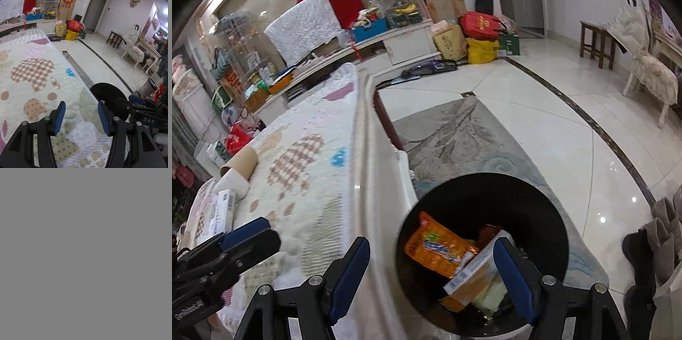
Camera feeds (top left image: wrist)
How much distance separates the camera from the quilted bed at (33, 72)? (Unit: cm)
18.3 centimeters
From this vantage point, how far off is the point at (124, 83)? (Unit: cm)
115.5 centimeters
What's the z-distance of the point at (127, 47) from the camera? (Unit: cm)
158.9 centimeters
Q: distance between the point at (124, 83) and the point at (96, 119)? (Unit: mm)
1177 millimeters
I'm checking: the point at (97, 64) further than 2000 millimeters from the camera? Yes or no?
no
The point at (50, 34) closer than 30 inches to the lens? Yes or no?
no
